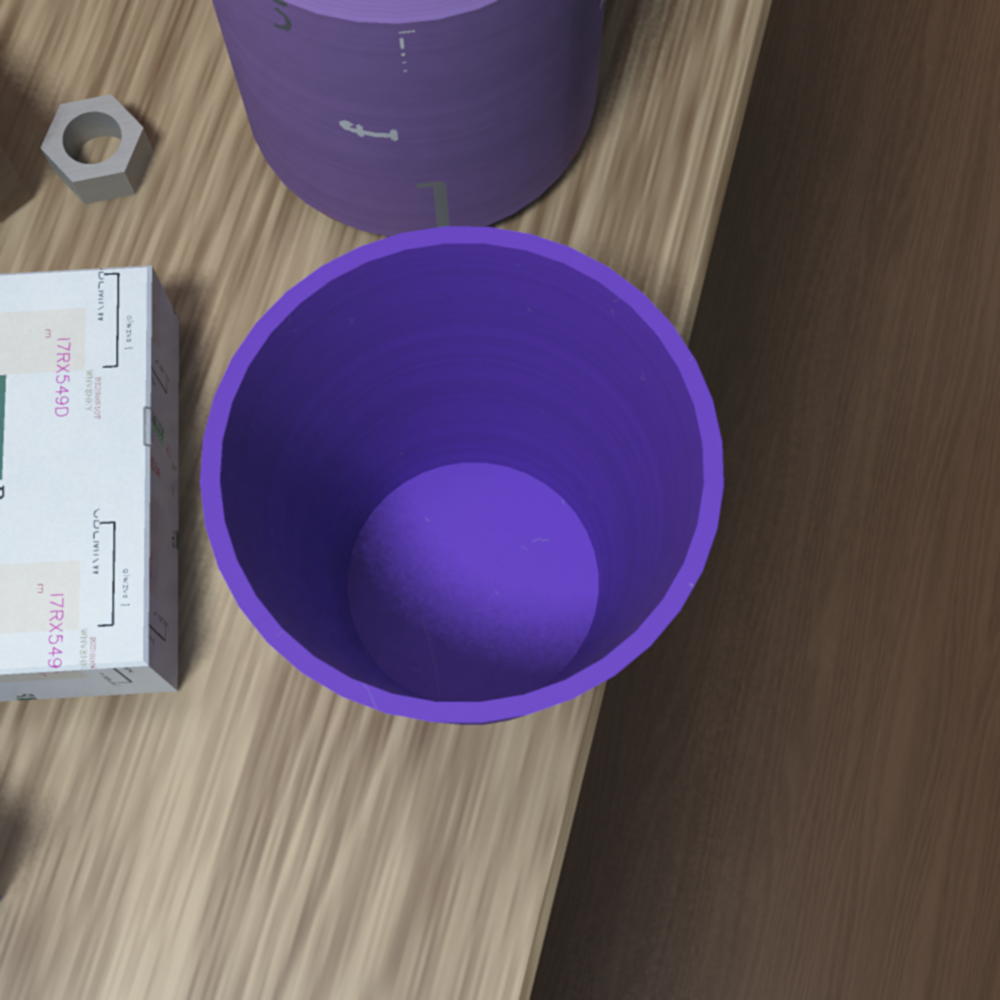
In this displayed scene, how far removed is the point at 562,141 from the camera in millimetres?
320

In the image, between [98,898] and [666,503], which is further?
[98,898]

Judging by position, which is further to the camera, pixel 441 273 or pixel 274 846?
pixel 274 846

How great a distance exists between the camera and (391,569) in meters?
0.310

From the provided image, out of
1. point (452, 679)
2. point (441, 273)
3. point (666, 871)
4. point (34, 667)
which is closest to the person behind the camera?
point (441, 273)

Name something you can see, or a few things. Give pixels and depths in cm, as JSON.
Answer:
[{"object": "cup", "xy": [461, 474], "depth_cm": 31.6}]

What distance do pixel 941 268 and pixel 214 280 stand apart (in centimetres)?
83.7

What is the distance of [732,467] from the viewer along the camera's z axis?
103.5 centimetres

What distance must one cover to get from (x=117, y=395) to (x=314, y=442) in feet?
0.151

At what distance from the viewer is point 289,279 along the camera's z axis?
13.12 inches

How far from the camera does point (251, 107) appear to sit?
0.313 m

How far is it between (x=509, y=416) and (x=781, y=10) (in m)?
0.931

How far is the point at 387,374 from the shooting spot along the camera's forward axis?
0.278 m

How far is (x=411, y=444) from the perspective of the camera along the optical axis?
0.304 m

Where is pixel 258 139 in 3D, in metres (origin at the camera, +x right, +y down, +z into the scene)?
(-0.051, -0.076, 0.328)

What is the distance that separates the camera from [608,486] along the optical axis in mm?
291

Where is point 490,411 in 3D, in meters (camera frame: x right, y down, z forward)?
(-0.002, -0.017, 0.297)

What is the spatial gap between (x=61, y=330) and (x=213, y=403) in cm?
7.4
